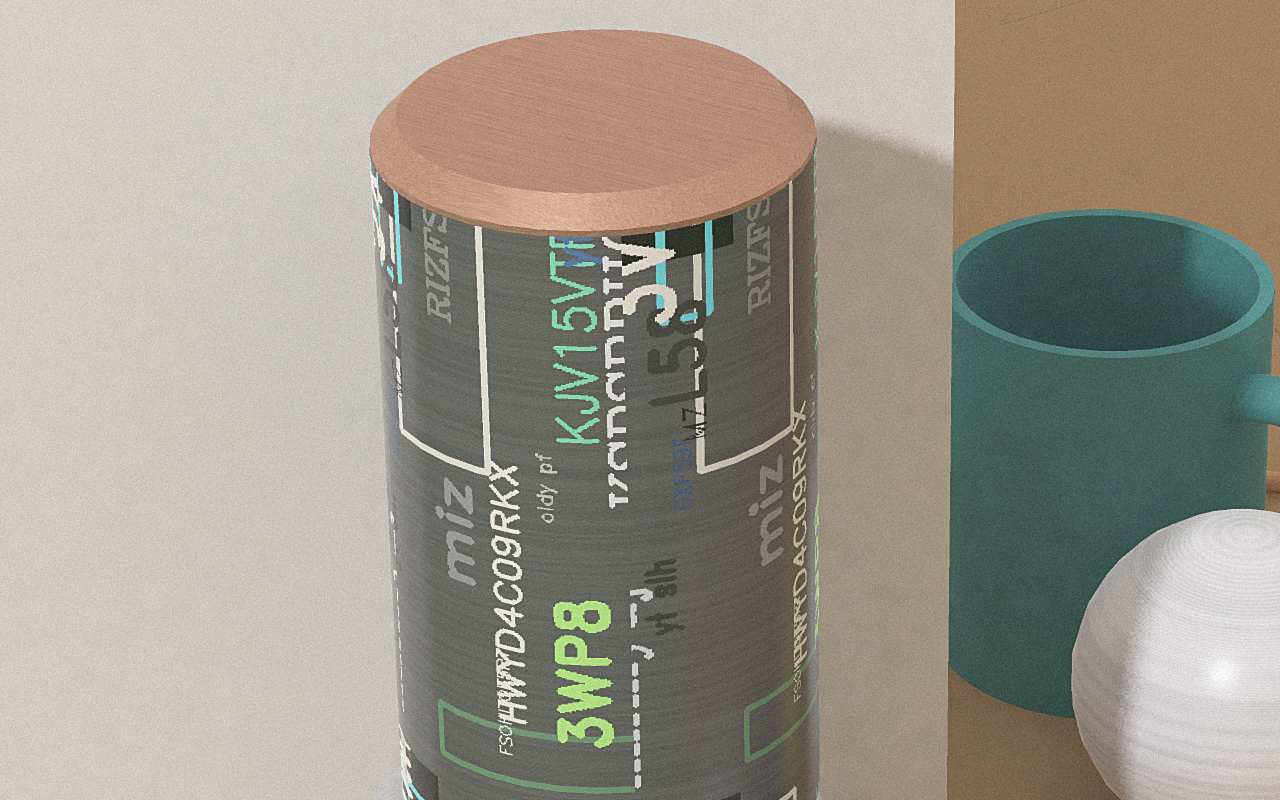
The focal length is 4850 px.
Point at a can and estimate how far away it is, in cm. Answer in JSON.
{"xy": [601, 421], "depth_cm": 70.1}
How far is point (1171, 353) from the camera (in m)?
0.961
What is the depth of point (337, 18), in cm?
77.1
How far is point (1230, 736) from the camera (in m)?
0.916
